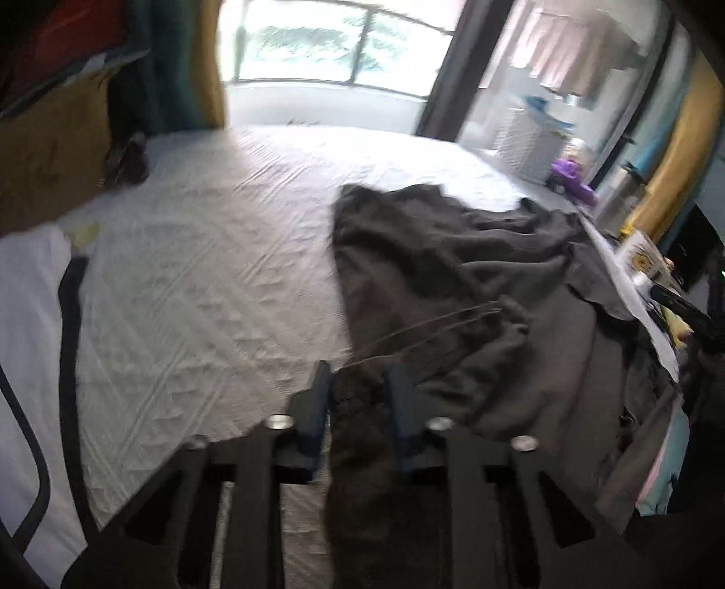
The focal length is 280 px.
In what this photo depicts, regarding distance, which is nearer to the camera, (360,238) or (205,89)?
(360,238)

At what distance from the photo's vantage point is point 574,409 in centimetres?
15.9

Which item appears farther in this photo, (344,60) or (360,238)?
(344,60)

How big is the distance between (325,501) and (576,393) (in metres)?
0.20

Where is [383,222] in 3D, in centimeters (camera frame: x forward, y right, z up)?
(21.1, 1.7, 6.0)

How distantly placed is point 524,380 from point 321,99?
1.84m

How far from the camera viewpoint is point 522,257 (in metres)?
0.24

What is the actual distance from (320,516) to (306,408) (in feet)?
0.21

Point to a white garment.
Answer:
[32, 340]

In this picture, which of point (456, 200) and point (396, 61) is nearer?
point (456, 200)

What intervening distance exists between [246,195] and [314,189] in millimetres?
62

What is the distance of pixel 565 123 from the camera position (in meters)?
0.31

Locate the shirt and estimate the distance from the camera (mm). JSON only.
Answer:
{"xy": [476, 272], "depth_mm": 207}

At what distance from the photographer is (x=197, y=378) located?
0.397ft

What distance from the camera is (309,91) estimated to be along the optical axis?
1.35 m

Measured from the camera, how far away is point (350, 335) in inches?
6.25

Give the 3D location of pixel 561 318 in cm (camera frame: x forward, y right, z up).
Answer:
(21.4, 19.0, -1.8)

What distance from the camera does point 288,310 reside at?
0.16 metres

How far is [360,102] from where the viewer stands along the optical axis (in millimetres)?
1503
